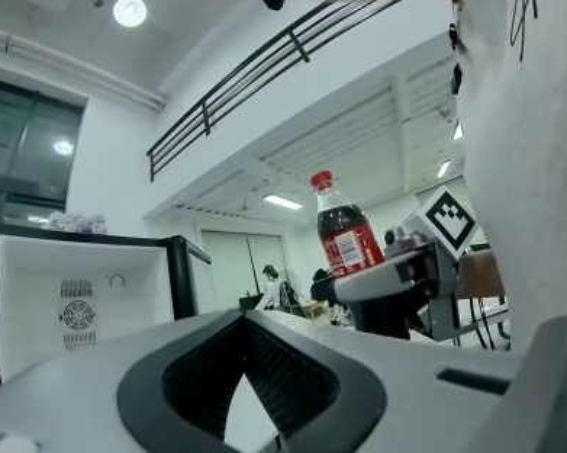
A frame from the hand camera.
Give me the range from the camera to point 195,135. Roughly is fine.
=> 279 centimetres.
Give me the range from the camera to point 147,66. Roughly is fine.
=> 297 centimetres.
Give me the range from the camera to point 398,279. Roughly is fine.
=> 21 centimetres.
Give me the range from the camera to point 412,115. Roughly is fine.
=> 242 centimetres.
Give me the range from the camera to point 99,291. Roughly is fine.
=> 50 centimetres.
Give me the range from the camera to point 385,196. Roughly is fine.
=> 581 centimetres.
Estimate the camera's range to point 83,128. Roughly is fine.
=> 237 centimetres.
